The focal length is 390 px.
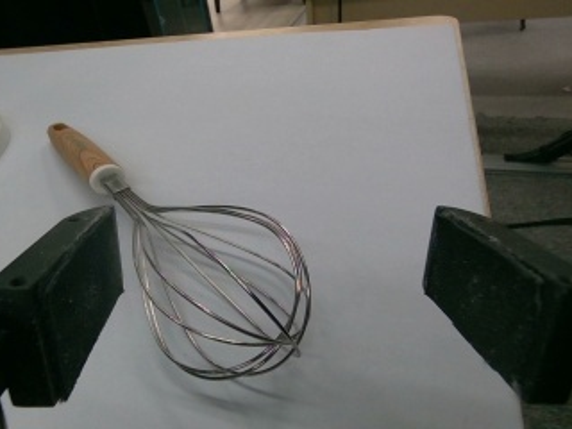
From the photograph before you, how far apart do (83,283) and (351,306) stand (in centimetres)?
10.4

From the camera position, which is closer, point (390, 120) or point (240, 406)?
point (240, 406)

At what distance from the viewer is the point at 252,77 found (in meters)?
0.33

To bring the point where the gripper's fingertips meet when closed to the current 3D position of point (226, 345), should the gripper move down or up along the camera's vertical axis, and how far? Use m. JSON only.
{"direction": "down", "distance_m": 0.043}

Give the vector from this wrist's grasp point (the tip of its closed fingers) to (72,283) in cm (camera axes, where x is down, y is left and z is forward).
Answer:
(0.7, 4.0, -4.1)

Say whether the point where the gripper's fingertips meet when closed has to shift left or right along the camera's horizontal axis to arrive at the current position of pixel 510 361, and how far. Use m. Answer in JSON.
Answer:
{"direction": "right", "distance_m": 0.043}

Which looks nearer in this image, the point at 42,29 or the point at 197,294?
the point at 197,294

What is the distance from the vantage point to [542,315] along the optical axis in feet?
0.23

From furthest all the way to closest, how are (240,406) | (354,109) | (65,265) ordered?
(354,109)
(240,406)
(65,265)

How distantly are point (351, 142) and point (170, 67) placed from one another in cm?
23.3

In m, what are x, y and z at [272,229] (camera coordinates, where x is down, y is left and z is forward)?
(0.007, 0.007, 0.187)

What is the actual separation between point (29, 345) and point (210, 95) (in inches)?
11.03

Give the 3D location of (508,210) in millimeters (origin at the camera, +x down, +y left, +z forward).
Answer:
(-12, -595, 1098)

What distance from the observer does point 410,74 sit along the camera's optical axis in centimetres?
30.0

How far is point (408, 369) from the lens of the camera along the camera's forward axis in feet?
0.43

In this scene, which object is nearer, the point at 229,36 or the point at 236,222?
the point at 236,222

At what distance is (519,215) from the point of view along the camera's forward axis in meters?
1.08

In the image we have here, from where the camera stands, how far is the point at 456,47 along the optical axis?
1.083 ft

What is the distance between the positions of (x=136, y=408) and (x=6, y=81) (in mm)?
449

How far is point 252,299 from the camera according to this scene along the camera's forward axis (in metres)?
0.15

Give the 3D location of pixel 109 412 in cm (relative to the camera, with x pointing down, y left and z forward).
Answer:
(6.9, 6.1, 12.9)

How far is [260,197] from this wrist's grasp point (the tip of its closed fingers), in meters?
0.10

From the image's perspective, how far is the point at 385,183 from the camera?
0.677ft

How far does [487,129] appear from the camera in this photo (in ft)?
4.66

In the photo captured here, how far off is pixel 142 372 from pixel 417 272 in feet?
0.37

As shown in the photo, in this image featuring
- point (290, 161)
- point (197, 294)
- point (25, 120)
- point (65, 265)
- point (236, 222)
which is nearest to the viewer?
point (65, 265)

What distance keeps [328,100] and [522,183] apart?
3.594 ft
